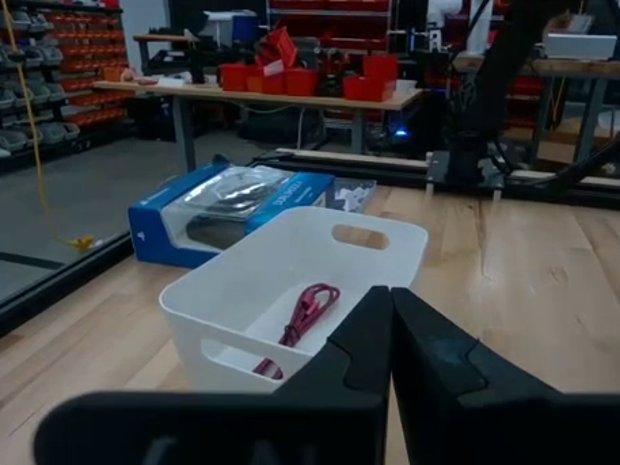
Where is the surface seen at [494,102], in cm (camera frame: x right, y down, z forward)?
(26.1, -18.5, 59.8)

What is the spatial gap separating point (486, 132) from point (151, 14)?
5213mm

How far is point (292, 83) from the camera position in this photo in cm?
234.4

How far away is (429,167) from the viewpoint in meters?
0.75

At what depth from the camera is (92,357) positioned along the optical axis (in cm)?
36.3

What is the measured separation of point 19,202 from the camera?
10.819ft

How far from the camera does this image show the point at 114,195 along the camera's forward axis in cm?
340.5

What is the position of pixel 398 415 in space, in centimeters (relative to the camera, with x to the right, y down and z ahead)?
(6.1, 12.6, 29.5)

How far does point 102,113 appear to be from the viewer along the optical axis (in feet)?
15.61

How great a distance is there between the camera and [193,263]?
0.49 m

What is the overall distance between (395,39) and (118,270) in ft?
12.17

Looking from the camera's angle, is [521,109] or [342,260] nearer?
[342,260]

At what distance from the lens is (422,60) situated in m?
2.60

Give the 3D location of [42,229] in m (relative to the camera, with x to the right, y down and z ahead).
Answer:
(-1.633, -0.015, 2.871)

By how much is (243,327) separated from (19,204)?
3502mm

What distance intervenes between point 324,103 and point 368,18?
98.64 inches

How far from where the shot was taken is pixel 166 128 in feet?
16.15

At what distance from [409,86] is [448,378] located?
268.5 centimetres

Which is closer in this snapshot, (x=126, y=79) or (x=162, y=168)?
(x=126, y=79)

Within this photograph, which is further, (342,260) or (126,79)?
(126,79)

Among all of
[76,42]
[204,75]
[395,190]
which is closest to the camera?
[395,190]

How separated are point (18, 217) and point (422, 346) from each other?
3547 millimetres

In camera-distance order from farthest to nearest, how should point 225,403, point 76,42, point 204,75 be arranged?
point 76,42 → point 204,75 → point 225,403
